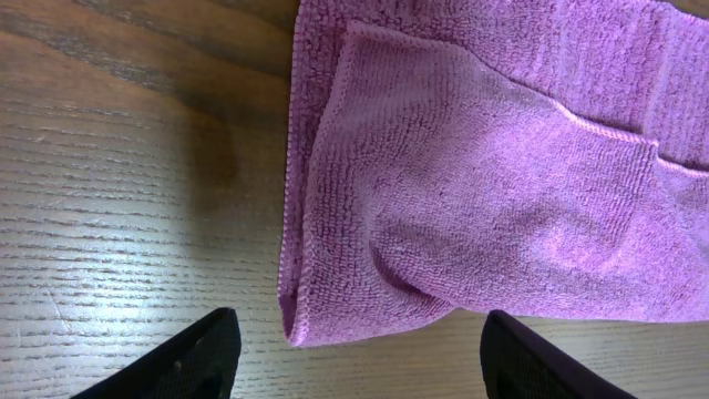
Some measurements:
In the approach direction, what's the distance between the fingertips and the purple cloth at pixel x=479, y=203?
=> 6.4 cm
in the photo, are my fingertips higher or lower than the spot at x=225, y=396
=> Higher
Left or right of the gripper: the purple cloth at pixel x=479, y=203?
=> Right
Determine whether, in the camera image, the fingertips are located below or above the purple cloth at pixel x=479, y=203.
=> Below
